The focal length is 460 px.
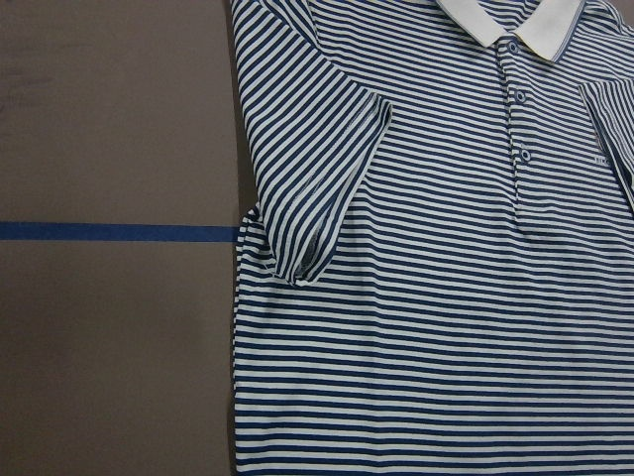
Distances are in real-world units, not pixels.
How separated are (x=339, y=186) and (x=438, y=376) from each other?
139mm

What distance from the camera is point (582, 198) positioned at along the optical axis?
14.88 inches

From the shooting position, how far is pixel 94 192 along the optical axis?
0.878ft

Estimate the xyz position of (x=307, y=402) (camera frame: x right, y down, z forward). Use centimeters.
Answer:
(-0.6, 9.5, 27.0)

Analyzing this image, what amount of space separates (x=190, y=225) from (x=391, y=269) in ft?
0.44

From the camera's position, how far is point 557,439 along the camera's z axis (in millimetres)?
314

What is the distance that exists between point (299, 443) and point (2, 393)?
0.16m

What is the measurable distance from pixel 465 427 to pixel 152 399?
0.19 meters

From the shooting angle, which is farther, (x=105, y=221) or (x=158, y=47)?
(x=158, y=47)

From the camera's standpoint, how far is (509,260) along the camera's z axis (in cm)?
34.1

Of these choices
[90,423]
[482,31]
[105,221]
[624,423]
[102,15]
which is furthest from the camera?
[482,31]

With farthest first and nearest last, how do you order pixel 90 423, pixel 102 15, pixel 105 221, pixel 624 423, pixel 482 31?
pixel 482 31 → pixel 624 423 → pixel 102 15 → pixel 105 221 → pixel 90 423

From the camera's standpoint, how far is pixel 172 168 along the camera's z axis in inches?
11.25

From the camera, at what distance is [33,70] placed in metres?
0.28

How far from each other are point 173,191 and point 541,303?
0.27 meters

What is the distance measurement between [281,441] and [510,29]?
0.39 meters

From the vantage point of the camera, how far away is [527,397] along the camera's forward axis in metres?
0.32

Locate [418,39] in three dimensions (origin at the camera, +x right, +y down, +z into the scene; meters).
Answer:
(0.082, -0.163, 0.372)

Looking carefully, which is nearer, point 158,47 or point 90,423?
point 90,423

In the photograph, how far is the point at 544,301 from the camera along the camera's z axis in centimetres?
34.1

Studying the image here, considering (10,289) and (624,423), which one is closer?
(10,289)

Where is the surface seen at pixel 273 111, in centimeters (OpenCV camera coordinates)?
(-2.9, -8.6, 30.6)

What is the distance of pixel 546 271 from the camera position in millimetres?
348
